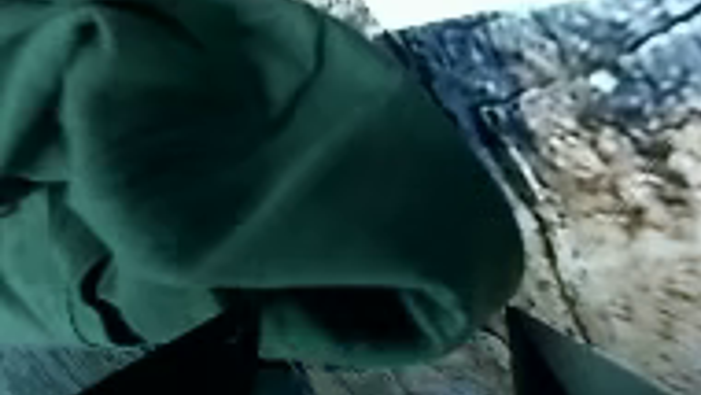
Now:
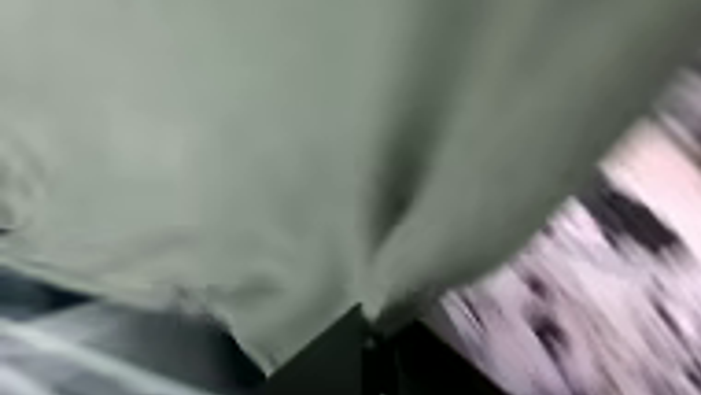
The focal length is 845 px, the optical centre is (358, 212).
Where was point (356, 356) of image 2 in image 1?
on the gripper
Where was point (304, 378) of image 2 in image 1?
on the gripper
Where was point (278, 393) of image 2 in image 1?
on the gripper
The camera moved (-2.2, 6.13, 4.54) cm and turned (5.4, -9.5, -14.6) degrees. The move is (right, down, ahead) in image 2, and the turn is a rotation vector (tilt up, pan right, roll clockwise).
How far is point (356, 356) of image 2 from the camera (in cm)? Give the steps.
Same point in image 1: it moves with the camera, so can't triangulate
Estimated depth ≈ 16.9 cm
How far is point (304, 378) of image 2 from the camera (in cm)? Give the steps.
Same point in image 1: it moves with the camera, so can't triangulate
Estimated depth ≈ 15.4 cm
